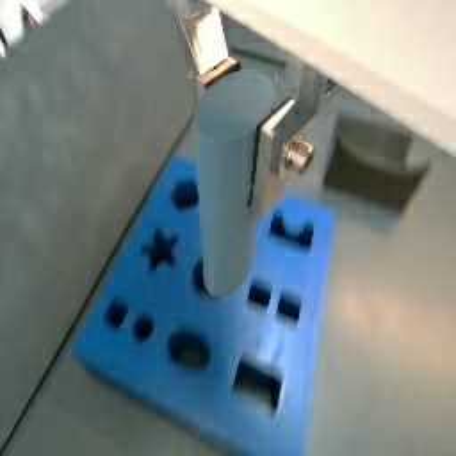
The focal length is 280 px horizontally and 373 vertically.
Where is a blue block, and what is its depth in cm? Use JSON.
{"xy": [237, 367], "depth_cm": 27.3}
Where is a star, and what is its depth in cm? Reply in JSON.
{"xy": [159, 250], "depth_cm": 34.8}
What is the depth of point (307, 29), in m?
0.074
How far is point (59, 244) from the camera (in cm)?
33.1
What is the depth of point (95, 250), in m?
0.359
